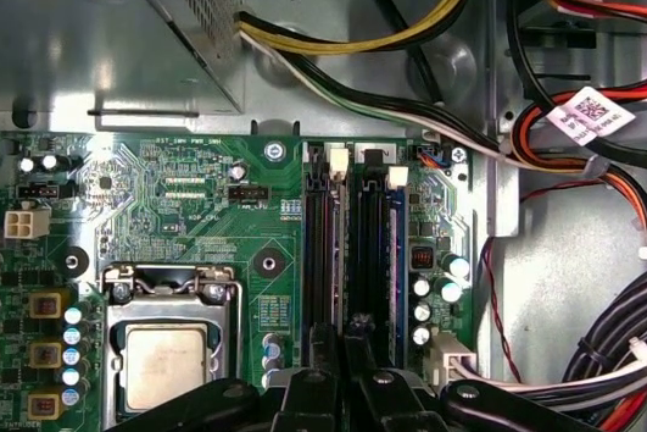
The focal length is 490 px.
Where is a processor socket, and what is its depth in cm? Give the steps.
Location: (166, 354)
Endpoints: (124, 367), (207, 367)
Size in pixels = 207 - 124 = 83 px
Actual size ≈ 3.0 cm
Depth = focal length × actual size / size in pixels = 490 × 3.0 / 83 = 17.7 cm
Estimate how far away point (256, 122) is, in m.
0.198
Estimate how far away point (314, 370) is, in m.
0.106
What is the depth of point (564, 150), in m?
0.180
